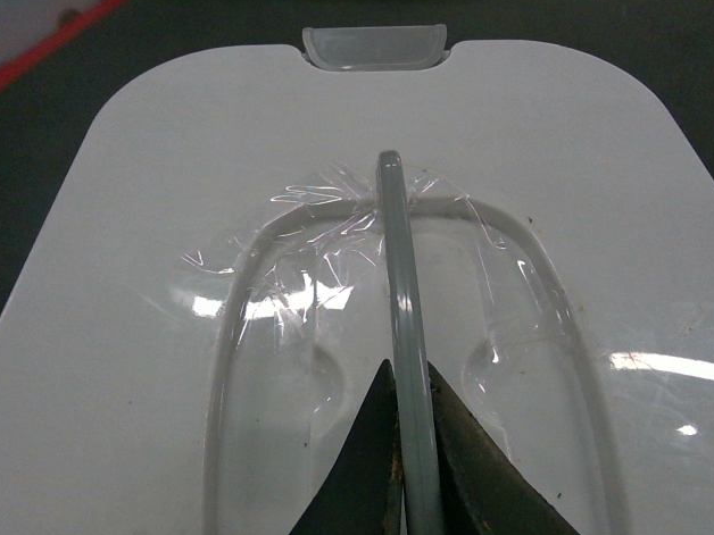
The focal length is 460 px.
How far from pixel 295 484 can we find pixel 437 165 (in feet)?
0.361

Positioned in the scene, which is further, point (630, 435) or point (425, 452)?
point (630, 435)

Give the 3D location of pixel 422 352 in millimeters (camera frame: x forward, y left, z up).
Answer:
(81, -12, -15)

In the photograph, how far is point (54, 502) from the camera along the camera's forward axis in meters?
0.105

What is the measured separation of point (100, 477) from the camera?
10.7 centimetres

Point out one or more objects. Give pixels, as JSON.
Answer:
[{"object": "clasp", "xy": [373, 46]}]

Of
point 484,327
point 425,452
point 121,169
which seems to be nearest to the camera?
point 425,452

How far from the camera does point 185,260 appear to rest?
14.0 centimetres

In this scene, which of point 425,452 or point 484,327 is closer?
point 425,452

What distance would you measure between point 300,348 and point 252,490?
3.6 centimetres

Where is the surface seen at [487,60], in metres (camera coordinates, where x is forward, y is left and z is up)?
(0.195, -0.055, 0.088)

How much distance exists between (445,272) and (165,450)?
8.7 cm

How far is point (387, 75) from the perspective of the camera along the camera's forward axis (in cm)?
18.9

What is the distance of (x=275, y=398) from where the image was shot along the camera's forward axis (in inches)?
4.58

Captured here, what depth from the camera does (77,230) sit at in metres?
0.148

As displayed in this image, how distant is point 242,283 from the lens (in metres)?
0.134

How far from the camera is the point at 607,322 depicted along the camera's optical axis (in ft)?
0.405

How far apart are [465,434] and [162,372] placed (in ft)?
0.274
